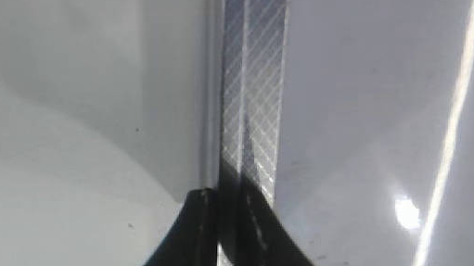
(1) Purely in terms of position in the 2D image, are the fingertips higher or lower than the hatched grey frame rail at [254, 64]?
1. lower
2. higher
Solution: 1. lower
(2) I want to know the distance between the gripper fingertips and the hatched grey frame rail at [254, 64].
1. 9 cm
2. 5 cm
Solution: 2. 5 cm
